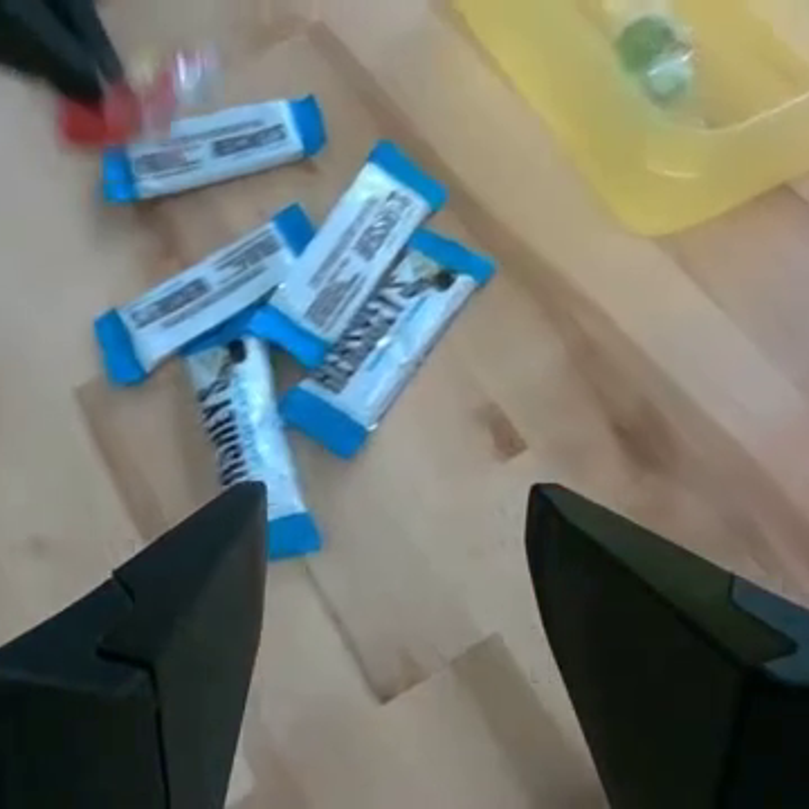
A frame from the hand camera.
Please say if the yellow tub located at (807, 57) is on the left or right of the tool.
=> Right, judging by the image.
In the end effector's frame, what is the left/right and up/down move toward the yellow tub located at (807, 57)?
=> The gripper should go 7.0 inches right and 3.3 inches up.
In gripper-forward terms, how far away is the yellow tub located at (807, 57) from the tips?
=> Roughly 9.1 inches.
